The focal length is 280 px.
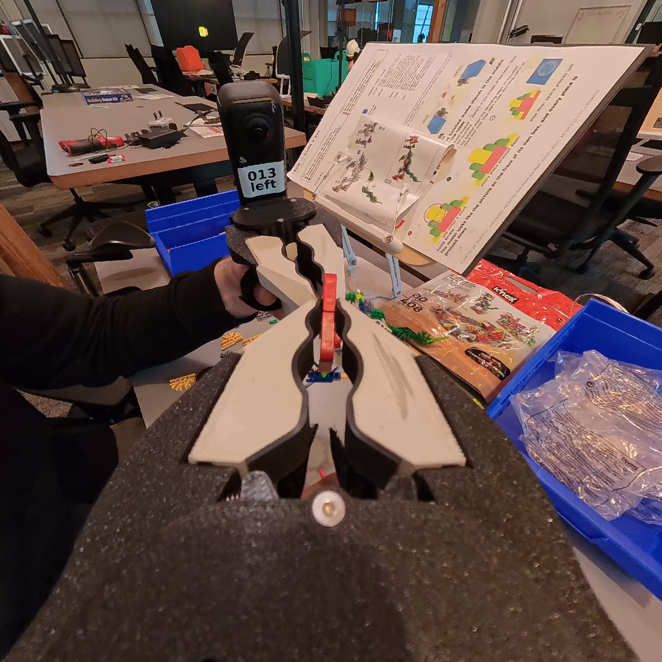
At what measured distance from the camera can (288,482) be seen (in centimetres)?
34.1

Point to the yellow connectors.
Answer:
(232, 338)

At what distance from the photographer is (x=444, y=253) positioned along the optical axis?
0.37 meters

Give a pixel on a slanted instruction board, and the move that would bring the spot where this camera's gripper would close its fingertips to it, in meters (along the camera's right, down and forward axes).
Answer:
[465,125], offset (0.186, -0.270, 0.232)

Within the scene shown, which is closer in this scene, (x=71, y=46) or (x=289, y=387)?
(x=289, y=387)

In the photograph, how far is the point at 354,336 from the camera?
10.6cm

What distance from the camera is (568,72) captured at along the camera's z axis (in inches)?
12.73

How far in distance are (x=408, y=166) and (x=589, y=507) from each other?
472mm

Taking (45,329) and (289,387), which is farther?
(45,329)

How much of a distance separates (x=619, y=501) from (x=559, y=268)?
6.868ft

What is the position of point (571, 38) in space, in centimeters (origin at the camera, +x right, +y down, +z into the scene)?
(383.0, -465.9, 442.3)

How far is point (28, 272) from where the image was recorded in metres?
0.69

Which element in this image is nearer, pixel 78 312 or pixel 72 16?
pixel 78 312

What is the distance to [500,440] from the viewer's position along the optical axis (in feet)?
0.22

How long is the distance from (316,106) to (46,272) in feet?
8.64

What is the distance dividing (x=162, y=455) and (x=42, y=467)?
1.316 feet

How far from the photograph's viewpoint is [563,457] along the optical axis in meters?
0.33

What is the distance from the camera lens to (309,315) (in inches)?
4.70

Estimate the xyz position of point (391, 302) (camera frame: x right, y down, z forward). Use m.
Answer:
(0.123, -0.058, 0.561)

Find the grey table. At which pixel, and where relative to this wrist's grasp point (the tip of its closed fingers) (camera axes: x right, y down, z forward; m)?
(322, 401), offset (-0.013, 0.122, 0.268)
